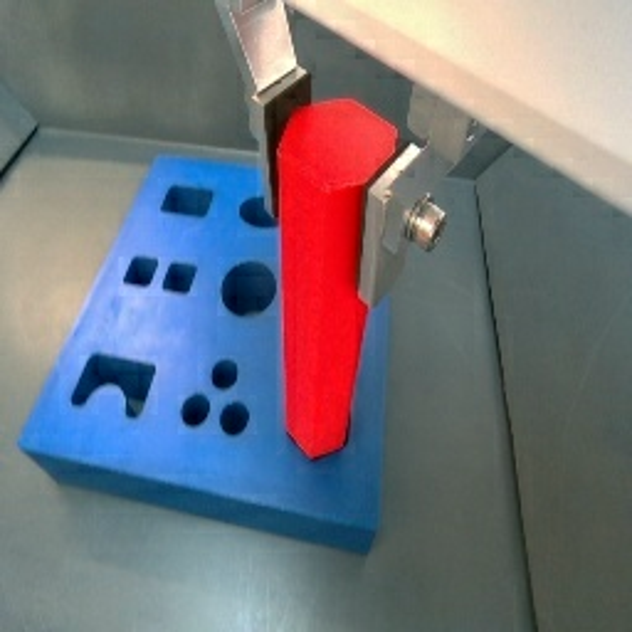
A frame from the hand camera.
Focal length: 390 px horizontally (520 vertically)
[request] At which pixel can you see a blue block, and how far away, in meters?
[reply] [149, 349], 0.27 m
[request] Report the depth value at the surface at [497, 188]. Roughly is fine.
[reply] 0.40 m from the camera.
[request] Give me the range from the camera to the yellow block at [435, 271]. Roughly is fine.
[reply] The camera can't see the yellow block from here.
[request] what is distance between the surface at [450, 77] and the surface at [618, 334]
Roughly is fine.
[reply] Best guess: 0.25 m.
